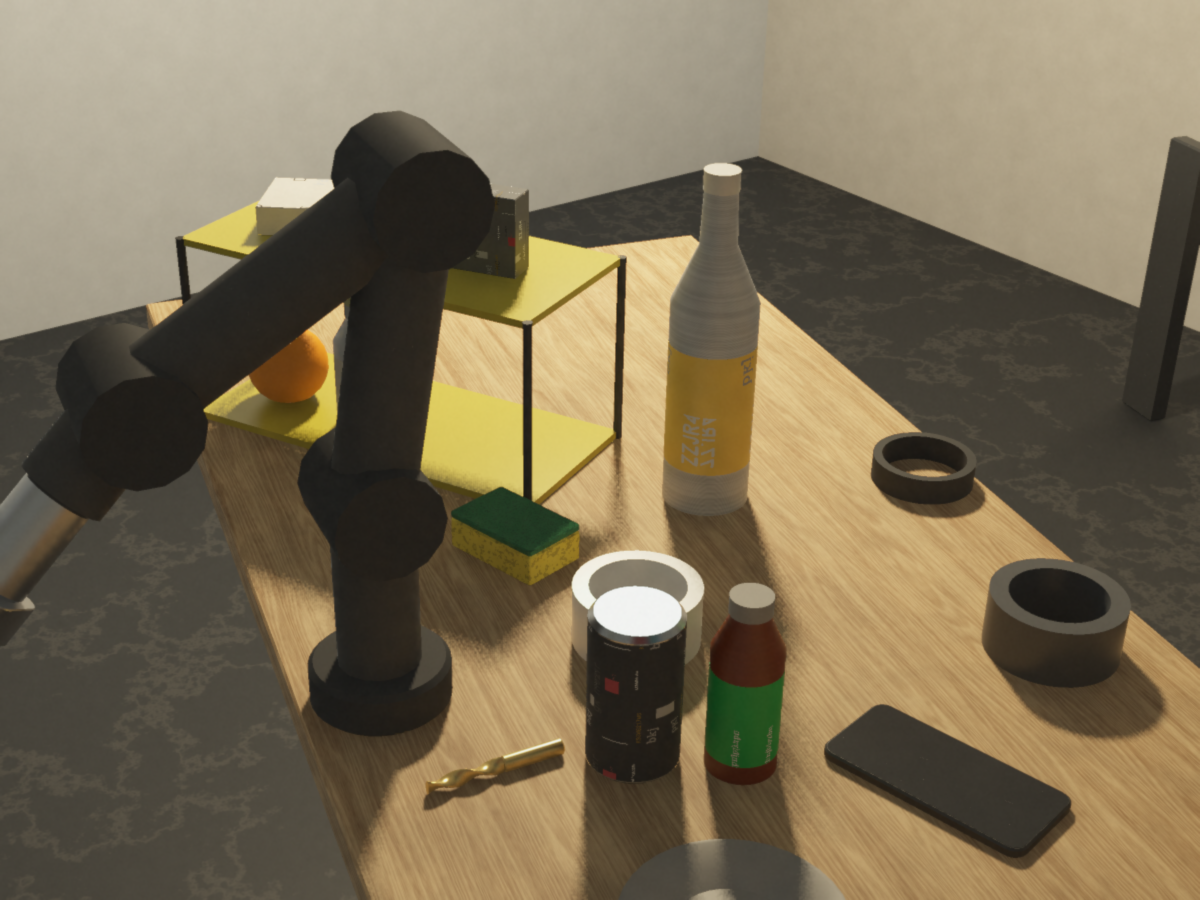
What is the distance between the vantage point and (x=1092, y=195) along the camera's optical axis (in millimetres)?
3910

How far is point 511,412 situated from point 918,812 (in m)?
0.64

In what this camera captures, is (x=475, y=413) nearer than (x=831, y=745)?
No

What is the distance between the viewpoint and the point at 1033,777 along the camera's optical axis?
1.15 m

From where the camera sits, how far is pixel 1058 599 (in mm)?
1319

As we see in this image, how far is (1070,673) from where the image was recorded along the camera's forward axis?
1.25 meters

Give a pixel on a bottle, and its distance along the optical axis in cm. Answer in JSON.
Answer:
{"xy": [745, 689], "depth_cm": 110.8}

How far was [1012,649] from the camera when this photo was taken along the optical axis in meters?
1.26

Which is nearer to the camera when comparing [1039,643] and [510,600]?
[1039,643]

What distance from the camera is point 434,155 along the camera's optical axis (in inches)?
39.72

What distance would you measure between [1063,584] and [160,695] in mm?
1609

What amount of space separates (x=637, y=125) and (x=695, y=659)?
11.047 feet

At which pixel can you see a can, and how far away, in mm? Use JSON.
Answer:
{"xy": [634, 684], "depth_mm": 1100}

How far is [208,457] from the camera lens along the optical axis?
5.044 feet

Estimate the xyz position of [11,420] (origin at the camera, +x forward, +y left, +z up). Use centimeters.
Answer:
(329.5, 115.3, 5.8)

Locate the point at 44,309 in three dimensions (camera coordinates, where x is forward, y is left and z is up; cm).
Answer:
(365.4, 120.6, 30.5)

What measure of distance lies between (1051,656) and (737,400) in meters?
0.34

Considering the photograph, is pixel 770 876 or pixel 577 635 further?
pixel 577 635

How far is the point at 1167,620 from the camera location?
9.038 ft
